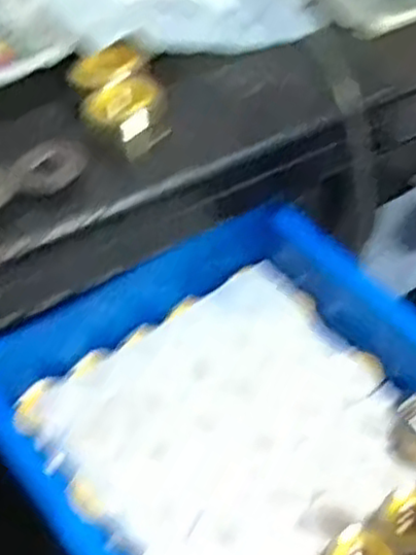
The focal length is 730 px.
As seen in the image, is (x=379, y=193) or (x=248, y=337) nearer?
(x=248, y=337)

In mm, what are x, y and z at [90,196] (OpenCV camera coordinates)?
(-73, -50, 468)

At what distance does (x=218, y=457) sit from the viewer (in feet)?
1.575

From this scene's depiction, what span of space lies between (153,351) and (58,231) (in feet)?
0.418

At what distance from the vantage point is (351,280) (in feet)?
1.654

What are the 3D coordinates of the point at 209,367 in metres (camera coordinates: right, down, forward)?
(0.001, 0.065, 0.527)

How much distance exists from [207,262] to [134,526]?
8.24 inches

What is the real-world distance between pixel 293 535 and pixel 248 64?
331mm

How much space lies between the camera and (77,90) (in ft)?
1.639

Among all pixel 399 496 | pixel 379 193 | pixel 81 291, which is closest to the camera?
pixel 399 496

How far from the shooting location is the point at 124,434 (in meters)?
0.492

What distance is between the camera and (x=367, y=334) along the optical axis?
509 mm

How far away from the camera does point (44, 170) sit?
18.13 inches

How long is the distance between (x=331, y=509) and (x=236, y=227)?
0.219 metres

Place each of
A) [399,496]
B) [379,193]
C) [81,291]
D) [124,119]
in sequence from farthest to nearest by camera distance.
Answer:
[379,193] → [81,291] → [124,119] → [399,496]

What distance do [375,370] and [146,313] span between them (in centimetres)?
17.7

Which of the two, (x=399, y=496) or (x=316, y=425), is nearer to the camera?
(x=399, y=496)

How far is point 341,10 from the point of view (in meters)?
0.594

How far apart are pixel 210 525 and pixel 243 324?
15.6 cm

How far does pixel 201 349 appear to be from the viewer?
1.759 ft

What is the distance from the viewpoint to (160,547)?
1.437ft

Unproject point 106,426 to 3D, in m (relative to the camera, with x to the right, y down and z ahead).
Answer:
(-0.069, 0.101, 0.494)
